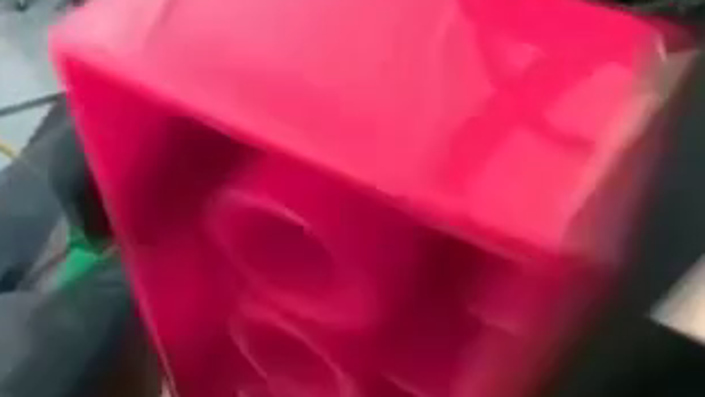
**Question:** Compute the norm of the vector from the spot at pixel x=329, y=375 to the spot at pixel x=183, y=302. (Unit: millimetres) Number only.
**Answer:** 14

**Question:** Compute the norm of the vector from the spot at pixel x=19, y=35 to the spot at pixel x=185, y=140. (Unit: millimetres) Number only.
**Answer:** 4113

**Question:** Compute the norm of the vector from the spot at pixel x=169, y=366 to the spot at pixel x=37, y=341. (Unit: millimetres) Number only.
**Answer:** 15

